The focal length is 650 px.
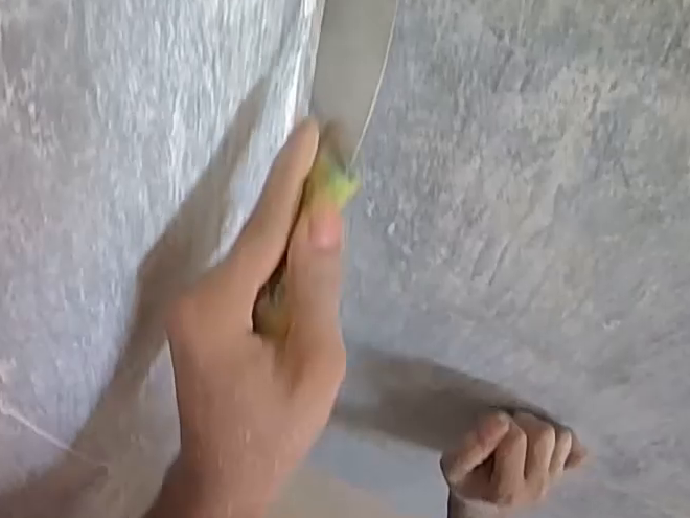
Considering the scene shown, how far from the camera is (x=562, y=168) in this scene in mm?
281

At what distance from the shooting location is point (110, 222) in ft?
0.699

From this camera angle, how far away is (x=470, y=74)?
26.5 centimetres

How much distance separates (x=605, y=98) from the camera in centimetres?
24.5

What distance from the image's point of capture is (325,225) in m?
0.250

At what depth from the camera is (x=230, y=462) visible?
25.1 cm

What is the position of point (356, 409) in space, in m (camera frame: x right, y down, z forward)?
(0.014, 0.132, 0.560)

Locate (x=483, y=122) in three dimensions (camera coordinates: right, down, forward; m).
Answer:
(0.064, -0.058, 0.281)

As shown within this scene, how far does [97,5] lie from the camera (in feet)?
0.476

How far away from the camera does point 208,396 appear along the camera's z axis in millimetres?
244

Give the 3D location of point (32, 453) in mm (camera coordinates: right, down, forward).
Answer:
(-135, 94, 259)

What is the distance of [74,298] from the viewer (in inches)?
8.60
